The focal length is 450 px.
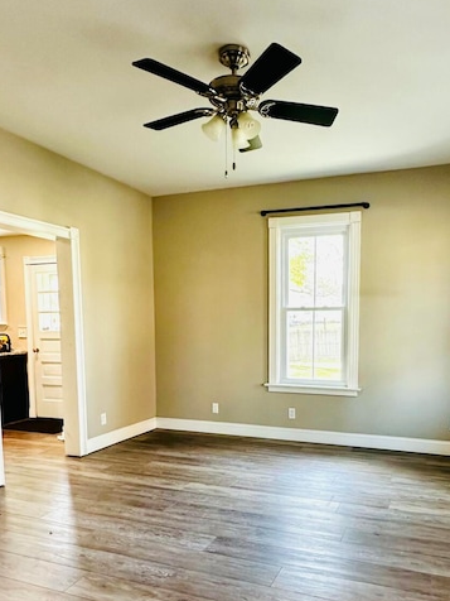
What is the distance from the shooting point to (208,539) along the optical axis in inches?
102

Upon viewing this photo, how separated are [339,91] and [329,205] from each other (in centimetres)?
180

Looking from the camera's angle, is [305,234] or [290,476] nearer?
[290,476]

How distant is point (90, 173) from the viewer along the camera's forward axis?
4899 mm

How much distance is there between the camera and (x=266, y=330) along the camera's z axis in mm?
5083

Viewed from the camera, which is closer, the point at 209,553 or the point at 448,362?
the point at 209,553

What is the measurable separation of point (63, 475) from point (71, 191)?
2610 mm

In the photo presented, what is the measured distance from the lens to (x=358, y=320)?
4652 millimetres

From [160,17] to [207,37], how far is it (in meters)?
0.26

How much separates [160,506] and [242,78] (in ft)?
8.95

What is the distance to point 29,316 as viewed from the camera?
6378 millimetres

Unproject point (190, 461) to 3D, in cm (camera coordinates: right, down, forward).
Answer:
(-32, 155, 420)

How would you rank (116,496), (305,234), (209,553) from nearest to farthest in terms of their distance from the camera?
(209,553) → (116,496) → (305,234)

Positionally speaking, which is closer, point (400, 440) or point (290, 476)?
point (290, 476)

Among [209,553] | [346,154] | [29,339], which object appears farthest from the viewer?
[29,339]

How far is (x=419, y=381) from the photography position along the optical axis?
14.3 feet

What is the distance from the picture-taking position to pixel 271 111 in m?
2.69

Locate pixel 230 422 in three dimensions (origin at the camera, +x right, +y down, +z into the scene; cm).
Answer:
(7, 147, 524)

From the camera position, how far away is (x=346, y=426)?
464 cm

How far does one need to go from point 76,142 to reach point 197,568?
350cm

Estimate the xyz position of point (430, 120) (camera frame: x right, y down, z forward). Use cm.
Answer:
(157, -133, 353)

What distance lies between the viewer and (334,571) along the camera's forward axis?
217 centimetres

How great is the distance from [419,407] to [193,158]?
3230 mm
